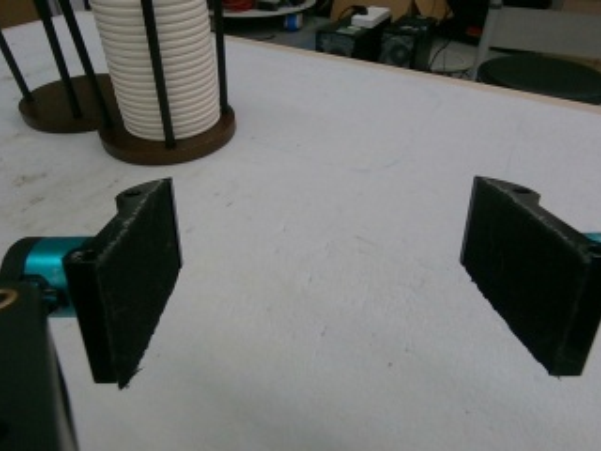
**What's the range from the camera to the spot at <169, 70>, in inches? No need to be exact.**
About 11 inches

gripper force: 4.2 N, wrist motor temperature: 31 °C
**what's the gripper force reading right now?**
the gripper force is reading 4.2 N.

**What's the length of the vector from the point at <44, 109> to the spot at <169, 70>, in inches? No need to be exact.**
About 6 inches

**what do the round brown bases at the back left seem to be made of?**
dark wood, by the look of it

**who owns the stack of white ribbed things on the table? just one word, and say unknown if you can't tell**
unknown

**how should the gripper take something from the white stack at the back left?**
go in gently and lift from the top, keeping clear of the black rods around it.

